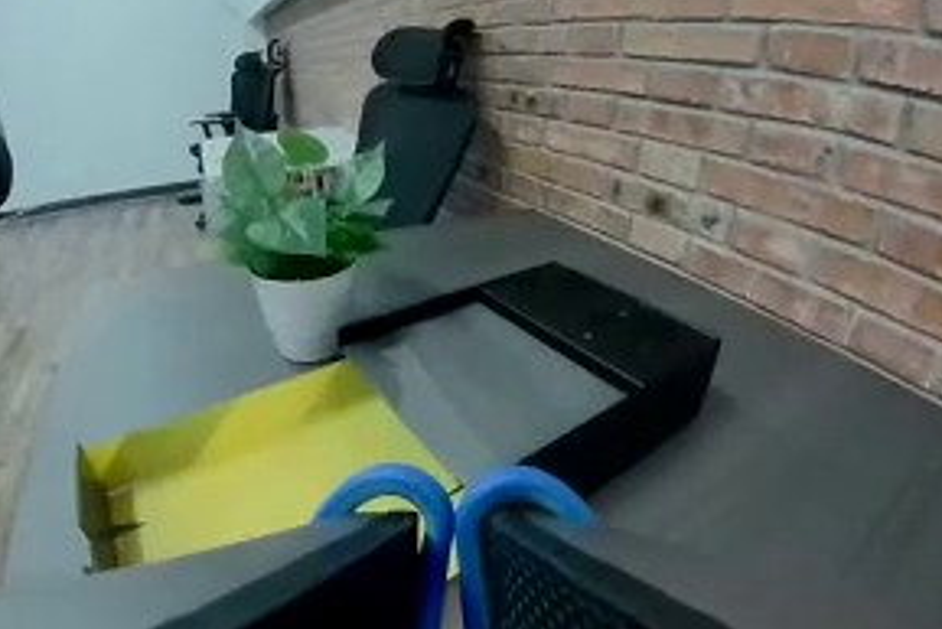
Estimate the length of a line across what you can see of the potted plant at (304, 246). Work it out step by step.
Real size ≈ 14.3 cm
Edge pixels: (223, 246), (379, 246)
Size in pixels = 379 - 223 = 156 px
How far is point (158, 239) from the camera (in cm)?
287.1
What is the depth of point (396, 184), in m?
1.12
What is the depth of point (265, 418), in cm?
37.2
